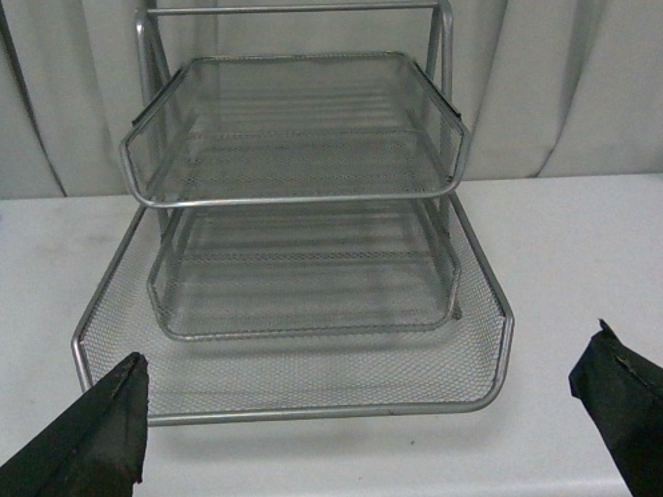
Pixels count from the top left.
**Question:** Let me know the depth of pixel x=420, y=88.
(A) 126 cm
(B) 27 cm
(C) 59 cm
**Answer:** C

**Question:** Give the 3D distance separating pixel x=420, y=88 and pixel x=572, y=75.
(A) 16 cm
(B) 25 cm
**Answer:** B

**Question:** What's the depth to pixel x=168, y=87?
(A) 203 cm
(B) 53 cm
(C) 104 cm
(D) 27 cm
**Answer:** B

